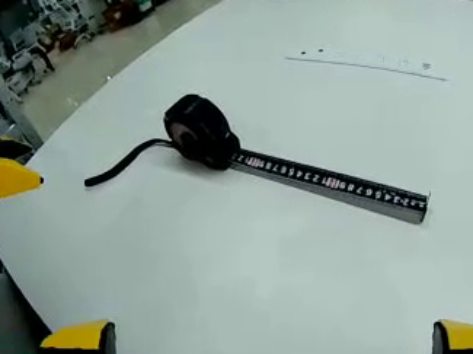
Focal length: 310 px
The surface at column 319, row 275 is 0.0 cm above the work surface.
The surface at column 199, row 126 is 6.7 cm above the work surface.
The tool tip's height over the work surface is 12.9 cm.
